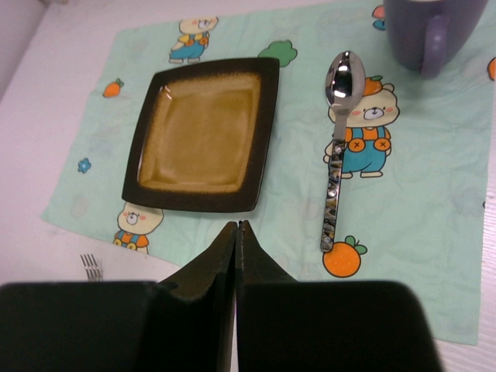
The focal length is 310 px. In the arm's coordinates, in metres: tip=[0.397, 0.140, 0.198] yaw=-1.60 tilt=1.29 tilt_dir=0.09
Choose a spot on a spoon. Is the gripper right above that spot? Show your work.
Spoon: pixel (345, 79)
Where the gripper would land: (313, 270)
Error right in the picture: about 0.058 m
Error up in the picture: about 0.189 m
Picture right, in the arm's axes = (cos(yaw), sin(yaw)) = (cos(-1.60), sin(-1.60)) = (-0.029, -1.000)
Picture up, in the arm's axes = (-sin(yaw), cos(yaw)) = (1.000, -0.029)
Move = error right * picture right + error up * picture up = 0.058 * (-0.029, -1.000) + 0.189 * (1.000, -0.029) = (0.187, -0.063) m
Target = tip + move = (0.397, 0.140) + (0.187, -0.063) = (0.584, 0.077) m
Distance to move = sqrt(0.187^2 + (-0.063)^2) = 0.197 m
Lined up (within 0.02 m)? 0.197 >= 0.02, so no
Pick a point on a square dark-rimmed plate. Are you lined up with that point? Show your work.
Square dark-rimmed plate: pixel (200, 143)
Where the gripper would land: (313, 270)
Error right in the picture: about -0.127 m
Error up in the picture: about 0.162 m
Picture right, in the arm's axes = (cos(yaw), sin(yaw)) = (cos(-1.60), sin(-1.60)) = (-0.029, -1.000)
Picture up, in the arm's axes = (-sin(yaw), cos(yaw)) = (1.000, -0.029)
Move = error right * picture right + error up * picture up = -0.127 * (-0.029, -1.000) + 0.162 * (1.000, -0.029) = (0.166, 0.122) m
Target = tip + move = (0.397, 0.140) + (0.166, 0.122) = (0.563, 0.262) m
Distance to move = sqrt(0.166^2 + 0.122^2) = 0.206 m
Lined up (within 0.02 m)? 0.206 >= 0.02, so no
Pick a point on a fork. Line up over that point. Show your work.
Fork: pixel (94, 273)
Where the gripper would land: (313, 270)
Error right in the picture: about -0.290 m
Error up in the picture: about 0.013 m
Picture right, in the arm's axes = (cos(yaw), sin(yaw)) = (cos(-1.60), sin(-1.60)) = (-0.029, -1.000)
Picture up, in the arm's axes = (-sin(yaw), cos(yaw)) = (1.000, -0.029)
Move = error right * picture right + error up * picture up = -0.290 * (-0.029, -1.000) + 0.013 * (1.000, -0.029) = (0.021, 0.290) m
Target = tip + move = (0.397, 0.140) + (0.021, 0.290) = (0.418, 0.430) m
Distance to move = sqrt(0.021^2 + 0.290^2) = 0.291 m
Lined up to begin with (within 0.02 m)? 0.291 >= 0.02, so no
